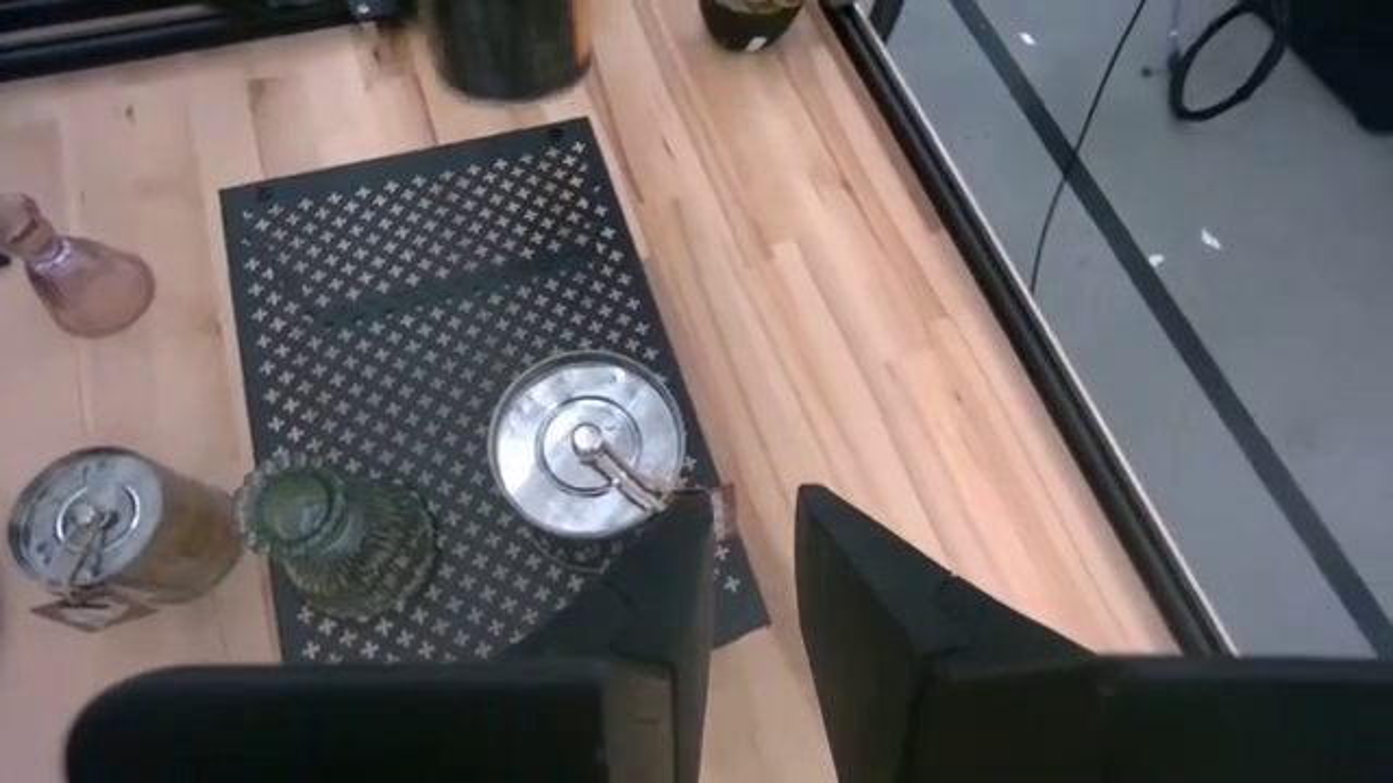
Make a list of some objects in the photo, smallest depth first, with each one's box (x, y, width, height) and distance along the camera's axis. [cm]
- metal lidded canister: [490, 350, 196, 189]; 27.0 cm
- green glass vase: [235, 452, 202, 168]; 27.4 cm
- black cylindrical container: [418, 0, 174, 100]; 31.3 cm
- metal lidded canister: [9, 448, 233, 159]; 37.5 cm
- black patterned mat: [222, 120, 546, 543]; 38.0 cm
- pink glass bottle: [0, 194, 155, 143]; 47.9 cm

